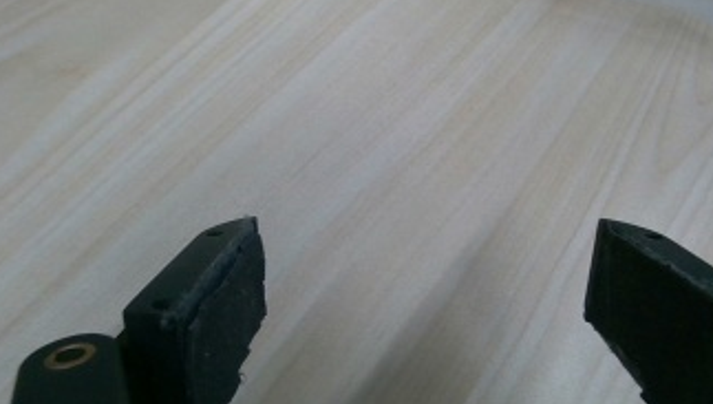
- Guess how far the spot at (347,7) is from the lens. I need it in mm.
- 180 mm
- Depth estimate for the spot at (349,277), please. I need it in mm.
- 136 mm
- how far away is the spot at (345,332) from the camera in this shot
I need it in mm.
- 130 mm
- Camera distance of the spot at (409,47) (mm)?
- 174 mm
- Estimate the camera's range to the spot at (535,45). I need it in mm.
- 179 mm
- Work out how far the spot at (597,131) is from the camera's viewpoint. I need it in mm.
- 165 mm
